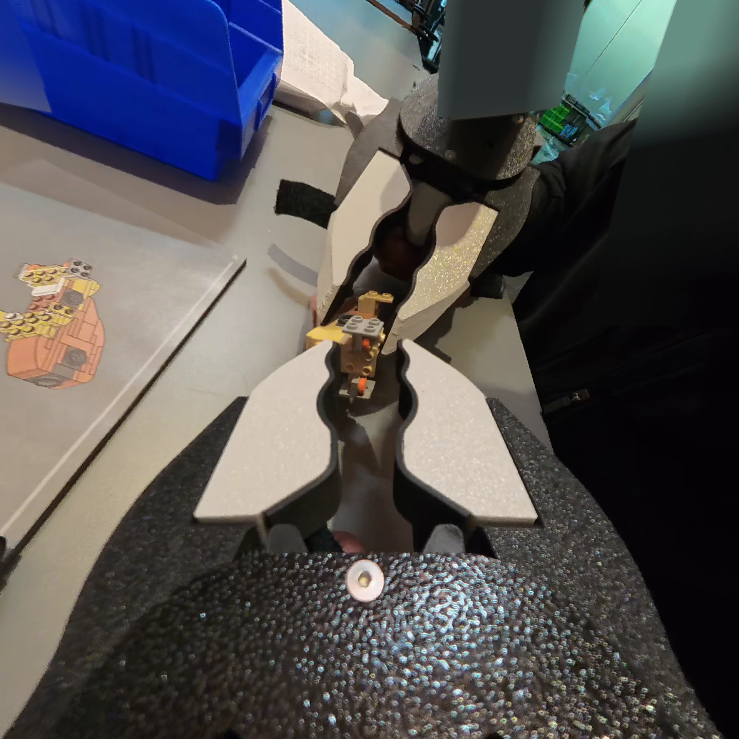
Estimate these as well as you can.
camera-to-pixel (374, 160) distance:
16.0 cm
pixel (517, 291) depth from viewpoint:
38.6 cm
viewer distance to pixel (736, 395):
17.1 cm
closer to camera (pixel (330, 288) vs pixel (362, 406)):
pixel (330, 288)
pixel (106, 455) z-depth:
12.8 cm
measured depth of pixel (248, 429):
8.2 cm
